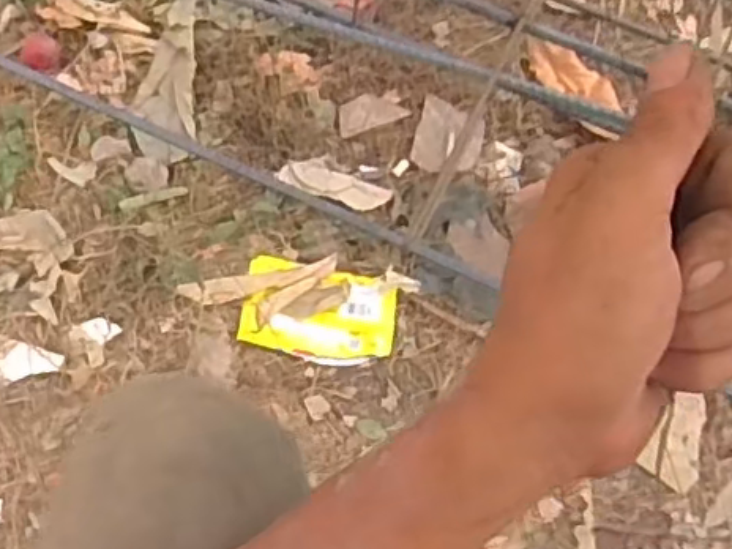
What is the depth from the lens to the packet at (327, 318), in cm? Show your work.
Edge pixels: (244, 299), (396, 330)
Physical size parallel to the image plane ≈ 15.2 cm
Size in pixels = √((396 − 244)² + (330 − 299)²) = 155 px
Focal length ≈ 880 px
Depth = focal length × physical size / size in pixels = 880 × 15.2 / 155 = 86.3 cm
